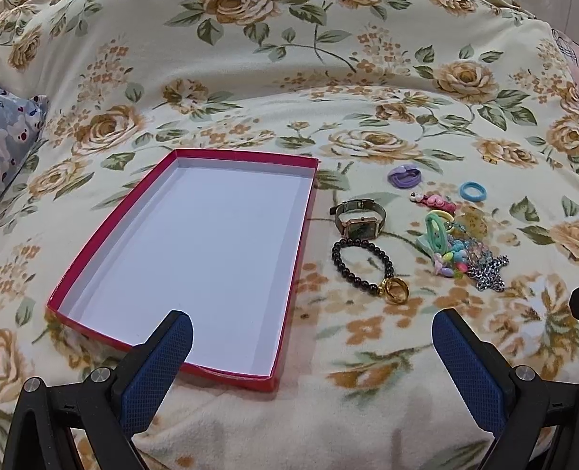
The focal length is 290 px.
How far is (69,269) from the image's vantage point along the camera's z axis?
222 mm

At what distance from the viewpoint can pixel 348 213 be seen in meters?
0.320

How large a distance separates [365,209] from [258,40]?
1.521ft

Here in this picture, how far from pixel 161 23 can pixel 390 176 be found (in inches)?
22.36

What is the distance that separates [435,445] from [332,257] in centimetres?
18.6

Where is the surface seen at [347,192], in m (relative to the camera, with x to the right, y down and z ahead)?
(0.072, -0.053, 0.356)

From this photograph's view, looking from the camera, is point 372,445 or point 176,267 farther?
point 176,267

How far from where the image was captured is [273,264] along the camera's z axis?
273 millimetres

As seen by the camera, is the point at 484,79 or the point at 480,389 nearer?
the point at 480,389

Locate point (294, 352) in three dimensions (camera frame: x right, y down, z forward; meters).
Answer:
(0.002, 0.087, 0.203)

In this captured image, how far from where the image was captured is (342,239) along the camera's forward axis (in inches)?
11.38

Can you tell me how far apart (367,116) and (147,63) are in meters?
0.482

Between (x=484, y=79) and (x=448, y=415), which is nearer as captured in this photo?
(x=448, y=415)

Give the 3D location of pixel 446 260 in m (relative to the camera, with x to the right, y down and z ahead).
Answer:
(0.146, 0.024, 0.243)

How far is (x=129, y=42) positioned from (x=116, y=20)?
0.078 meters

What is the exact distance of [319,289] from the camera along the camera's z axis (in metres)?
0.245

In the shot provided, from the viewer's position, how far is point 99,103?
50.0 cm

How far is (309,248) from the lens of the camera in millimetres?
286

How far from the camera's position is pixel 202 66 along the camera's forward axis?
1.723 feet

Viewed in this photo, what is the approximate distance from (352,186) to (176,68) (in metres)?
0.461

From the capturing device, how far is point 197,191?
14.20 inches

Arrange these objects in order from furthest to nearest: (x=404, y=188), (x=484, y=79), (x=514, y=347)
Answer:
(x=484, y=79)
(x=404, y=188)
(x=514, y=347)

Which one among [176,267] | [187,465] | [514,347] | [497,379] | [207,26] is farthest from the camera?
[207,26]
